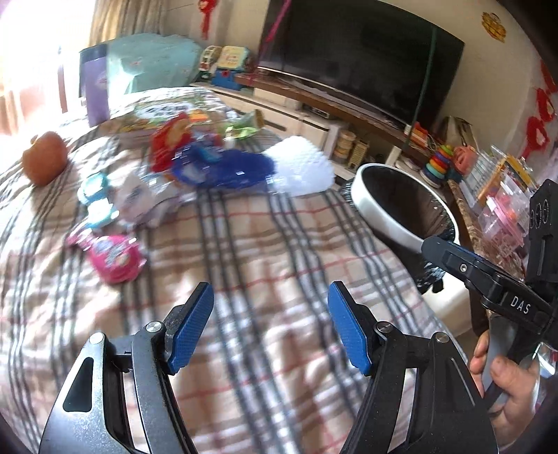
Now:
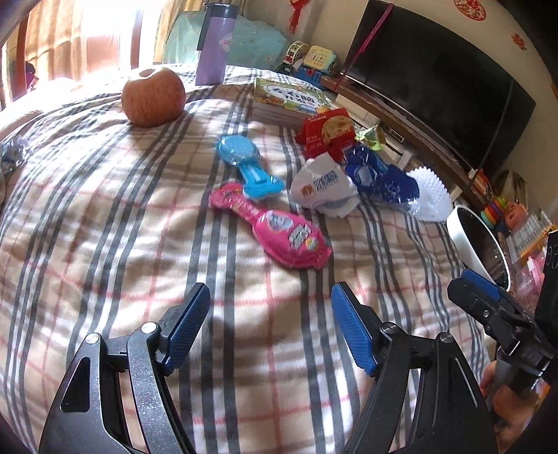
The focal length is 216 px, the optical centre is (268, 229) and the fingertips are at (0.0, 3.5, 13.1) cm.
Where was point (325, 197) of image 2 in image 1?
[140, 211]
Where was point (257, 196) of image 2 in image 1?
[96, 226]
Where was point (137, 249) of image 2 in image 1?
[31, 289]
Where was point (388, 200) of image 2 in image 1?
[236, 188]
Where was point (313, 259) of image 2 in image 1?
[126, 273]
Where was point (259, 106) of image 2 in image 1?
[123, 136]
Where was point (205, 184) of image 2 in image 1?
[69, 227]
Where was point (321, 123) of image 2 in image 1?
[165, 134]
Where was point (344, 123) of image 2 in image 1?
[184, 126]
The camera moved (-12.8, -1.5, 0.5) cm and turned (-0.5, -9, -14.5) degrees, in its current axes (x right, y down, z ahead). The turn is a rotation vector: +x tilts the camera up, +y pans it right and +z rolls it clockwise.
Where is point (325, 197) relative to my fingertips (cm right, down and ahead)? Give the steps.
In image 1: (140, 211)
Lens distortion: too large to triangulate
Depth ~ 17.6 cm
Right of the camera ~ 4.8 cm
Down from the camera ~ -2.7 cm
From the fingertips = (right, down, depth) - fingertips = (4.8, -2.7, 17.6) - (0.0, 3.5, 13.1) = (4.8, -6.2, 4.5) cm
Would closing now pinch that exact spot? no
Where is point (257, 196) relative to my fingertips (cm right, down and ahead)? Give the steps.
In image 1: (96, 226)
Lens distortion: too large to triangulate
Depth ~ 17.8 cm
Right of the camera = (x - centre x) * depth / focal length = (257 - 268) * 17.8 / 216 = -0.9 cm
Down from the camera = (y - centre y) * depth / focal length = (196 - 229) * 17.8 / 216 = -2.7 cm
From the fingertips = (right, down, depth) - fingertips = (-0.9, -2.7, 17.8) - (0.0, 3.5, 13.1) = (-0.9, -6.2, 4.7) cm
Would closing now pinch that exact spot? no
